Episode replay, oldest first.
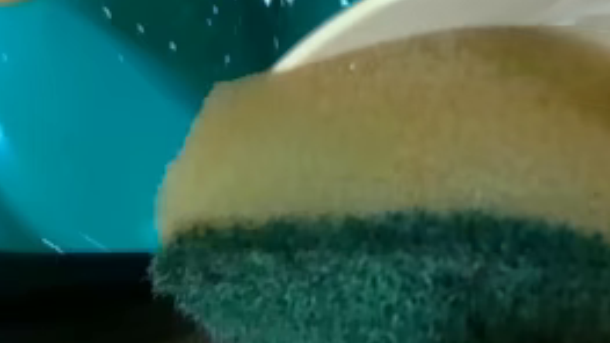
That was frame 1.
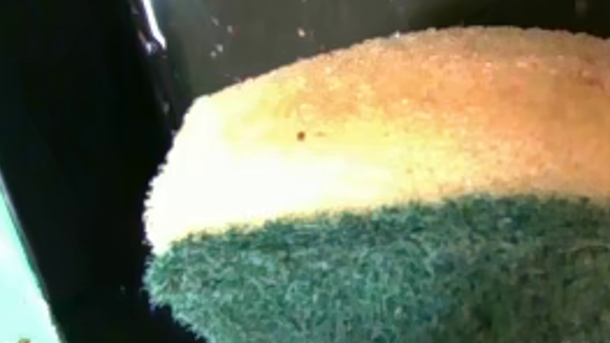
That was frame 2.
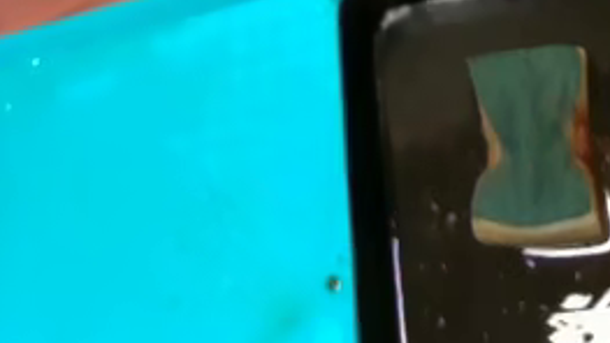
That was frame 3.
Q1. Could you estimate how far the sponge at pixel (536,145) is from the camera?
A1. ~330 mm.

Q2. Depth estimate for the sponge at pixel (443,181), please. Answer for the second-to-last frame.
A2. ~66 mm.

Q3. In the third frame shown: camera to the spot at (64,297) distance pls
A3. ~450 mm.

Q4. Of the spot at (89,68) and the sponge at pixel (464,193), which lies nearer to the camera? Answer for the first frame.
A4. The sponge at pixel (464,193).

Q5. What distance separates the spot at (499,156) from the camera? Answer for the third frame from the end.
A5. ~65 mm.

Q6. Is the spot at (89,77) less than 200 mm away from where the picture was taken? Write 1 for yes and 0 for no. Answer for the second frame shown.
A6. 1

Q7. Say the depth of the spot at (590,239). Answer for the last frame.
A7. ~323 mm.

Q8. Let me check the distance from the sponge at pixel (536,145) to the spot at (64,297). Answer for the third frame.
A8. ~275 mm.

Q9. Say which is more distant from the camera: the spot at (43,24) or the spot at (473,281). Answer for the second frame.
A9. The spot at (43,24).

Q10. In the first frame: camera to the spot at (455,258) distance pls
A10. ~62 mm.

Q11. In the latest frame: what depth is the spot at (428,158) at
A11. ~377 mm.

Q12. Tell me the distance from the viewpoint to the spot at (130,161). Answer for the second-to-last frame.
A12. ~154 mm.

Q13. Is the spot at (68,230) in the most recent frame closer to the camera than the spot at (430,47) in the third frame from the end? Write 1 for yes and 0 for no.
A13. 0

